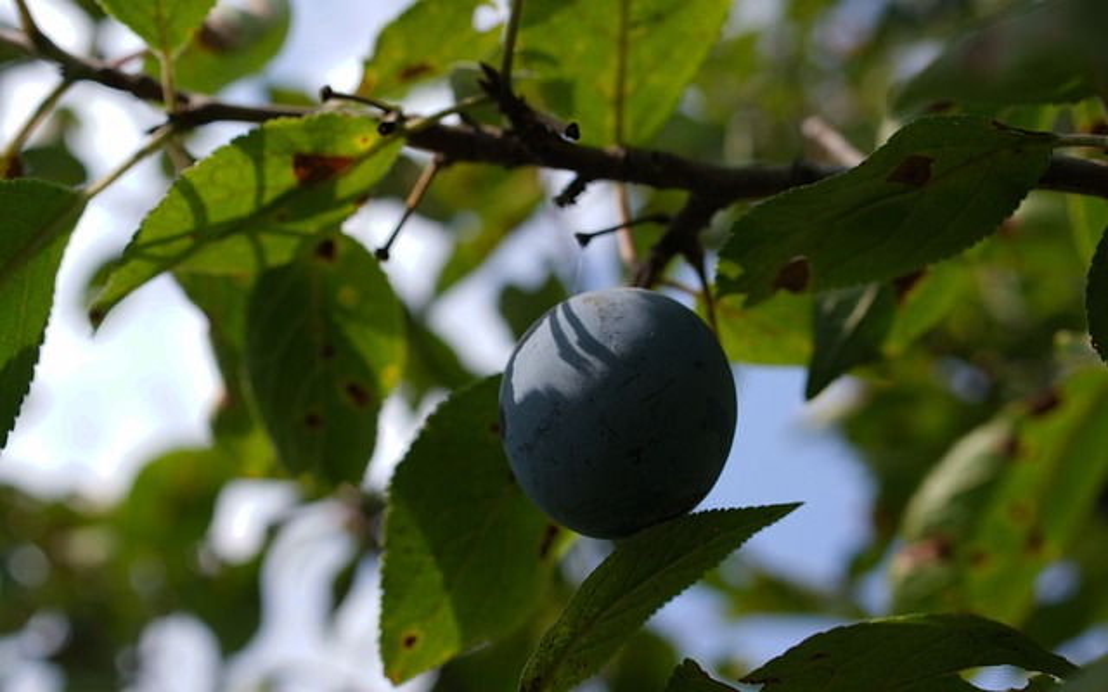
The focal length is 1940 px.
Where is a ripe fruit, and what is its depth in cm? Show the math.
Location: (617, 410)
Edges: (589, 535), (644, 291)
Apparent span = sqrt((644 - 589)**2 + (535 - 291)**2) = 250 px
Physical span ~ 2.7 cm
Distance = focal length * physical span / apparent span = 1940 * 2.7 / 250 = 21.0 cm
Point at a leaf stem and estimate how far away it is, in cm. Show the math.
Location: (132, 160)
Edges: (85, 196), (173, 127)
Apparent span = sqrt((173 - 85)**2 + (196 - 127)**2) = 112 px
Physical span ~ 1.4 cm
Distance = focal length * physical span / apparent span = 1940 * 1.4 / 112 = 24.2 cm
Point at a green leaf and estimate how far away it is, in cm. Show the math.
Location: (887, 210)
Edges: (717, 279), (1053, 140)
Apparent span = sqrt((1053 - 717)**2 + (279 - 140)**2) = 364 px
Physical span ~ 4.0 cm
Distance = focal length * physical span / apparent span = 1940 * 4.0 / 364 = 21.3 cm
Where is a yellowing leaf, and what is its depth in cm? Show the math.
Location: (253, 203)
Edges: (90, 310), (399, 140)
Apparent span = sqrt((399 - 90)**2 + (310 - 140)**2) = 353 px
Physical span ~ 4.2 cm
Distance = focal length * physical span / apparent span = 1940 * 4.2 / 353 = 23.1 cm
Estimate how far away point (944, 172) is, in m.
0.21
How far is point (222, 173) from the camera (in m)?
0.23
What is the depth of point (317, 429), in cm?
27.3
